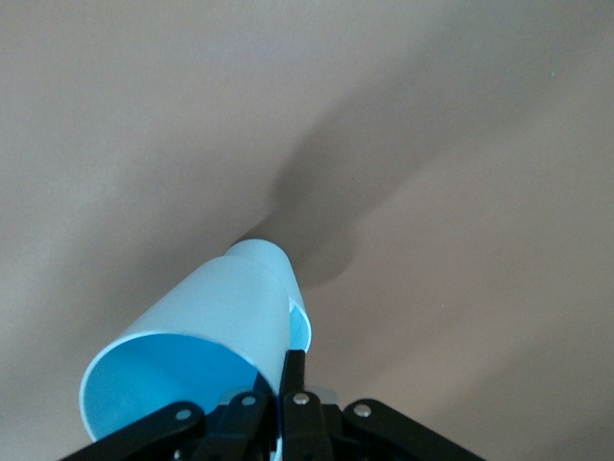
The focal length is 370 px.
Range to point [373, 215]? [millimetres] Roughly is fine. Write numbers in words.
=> two hundred eighty-seven millimetres
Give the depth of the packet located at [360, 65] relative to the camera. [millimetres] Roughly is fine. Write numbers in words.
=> no packet in this image
